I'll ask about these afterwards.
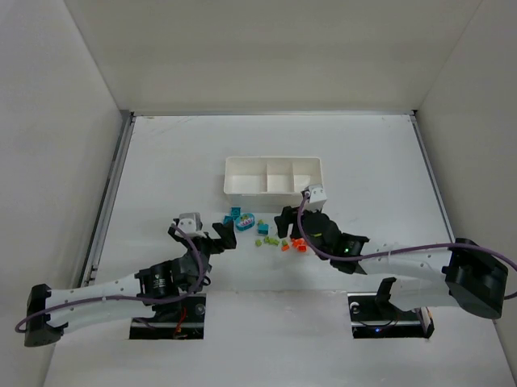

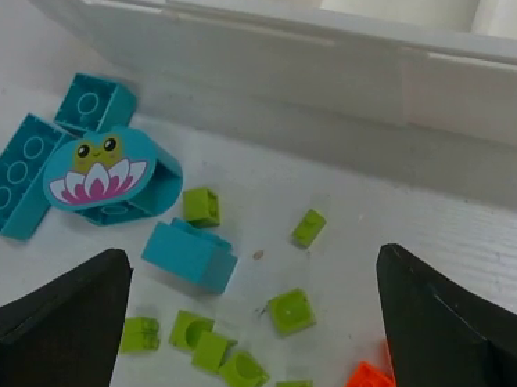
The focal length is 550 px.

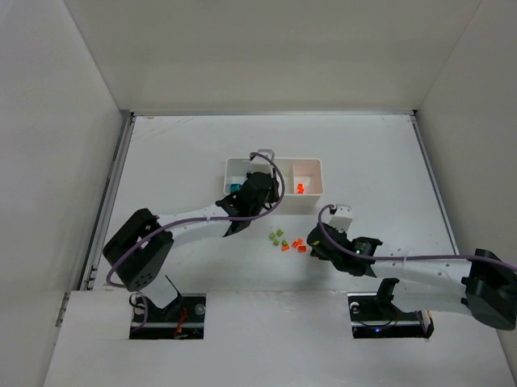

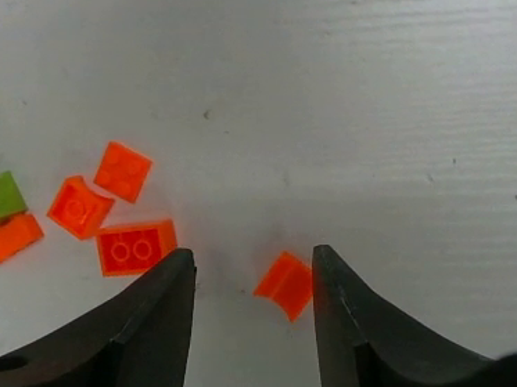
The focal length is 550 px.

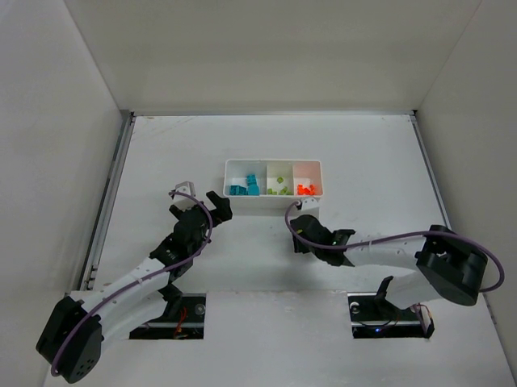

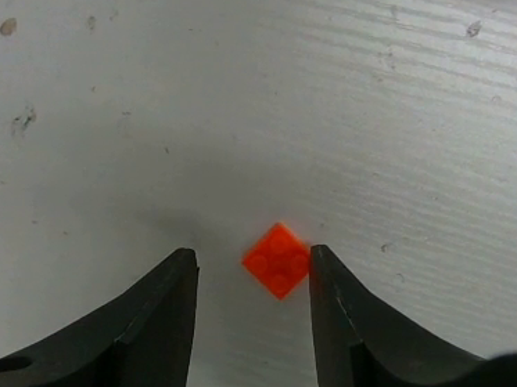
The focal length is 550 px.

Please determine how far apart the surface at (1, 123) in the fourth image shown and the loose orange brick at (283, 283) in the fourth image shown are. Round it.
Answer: 11 cm
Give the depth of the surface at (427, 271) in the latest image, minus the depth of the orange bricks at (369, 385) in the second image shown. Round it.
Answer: -7 cm
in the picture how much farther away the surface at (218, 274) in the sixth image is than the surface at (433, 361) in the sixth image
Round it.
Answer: 9 cm
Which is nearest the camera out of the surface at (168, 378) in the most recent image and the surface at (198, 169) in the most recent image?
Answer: the surface at (168, 378) in the most recent image
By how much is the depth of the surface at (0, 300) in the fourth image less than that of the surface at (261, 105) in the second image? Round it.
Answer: 8 cm
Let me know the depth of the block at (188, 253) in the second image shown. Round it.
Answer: 24 cm
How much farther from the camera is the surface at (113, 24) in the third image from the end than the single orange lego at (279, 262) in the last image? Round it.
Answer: 3 cm
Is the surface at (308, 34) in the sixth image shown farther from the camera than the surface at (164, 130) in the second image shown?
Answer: no
